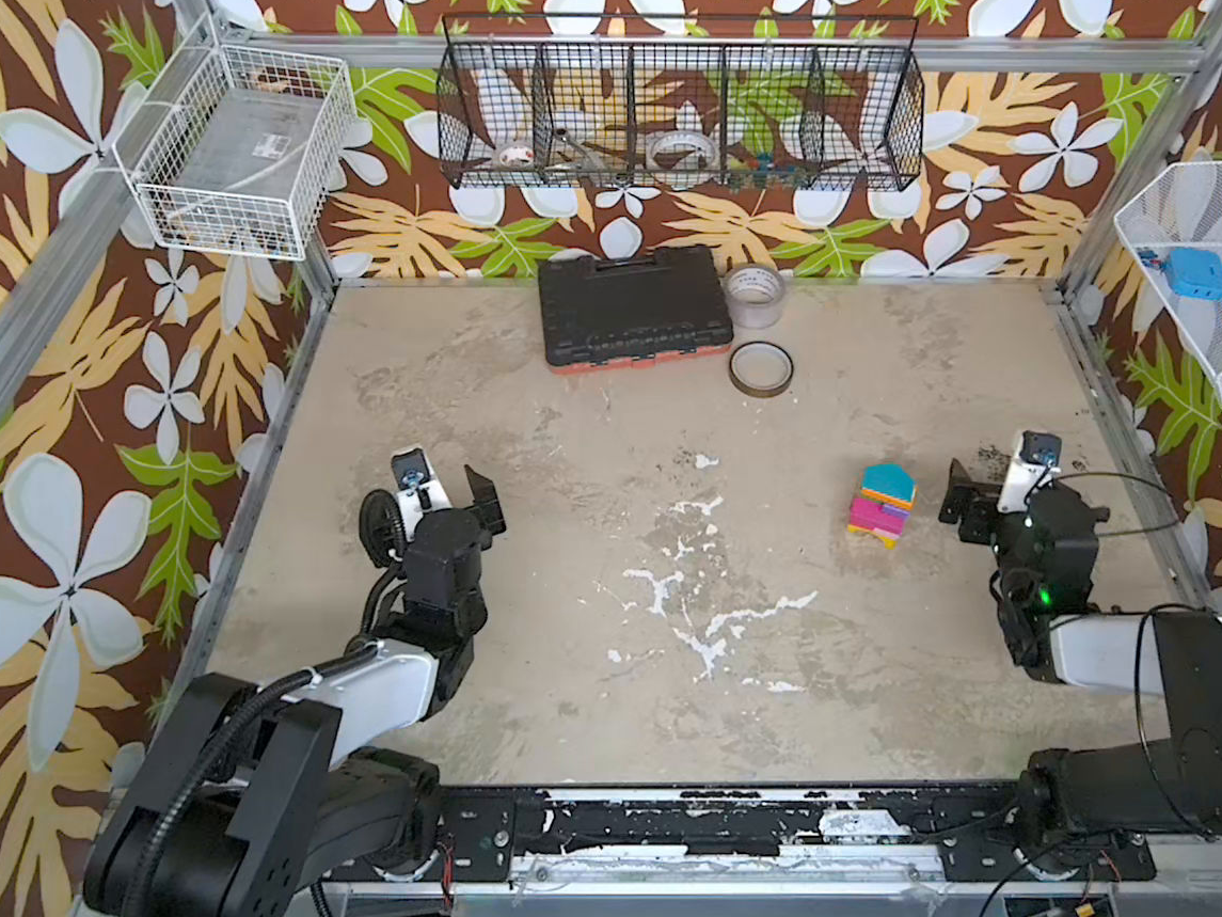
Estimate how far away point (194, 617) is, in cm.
93.5
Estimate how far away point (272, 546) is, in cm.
95.4
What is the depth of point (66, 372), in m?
0.716
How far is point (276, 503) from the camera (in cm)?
101.2
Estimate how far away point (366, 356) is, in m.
1.155
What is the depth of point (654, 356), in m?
1.106
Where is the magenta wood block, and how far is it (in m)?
(862, 514), 0.917 m
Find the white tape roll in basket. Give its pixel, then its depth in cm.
(676, 147), 100.7 cm
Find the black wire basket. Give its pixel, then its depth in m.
(580, 100), 1.007 m
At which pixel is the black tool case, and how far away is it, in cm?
(599, 314), 113.4 cm
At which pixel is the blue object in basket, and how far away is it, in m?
(1193, 272), 0.875 m
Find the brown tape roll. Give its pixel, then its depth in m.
(755, 369), 1.117 m
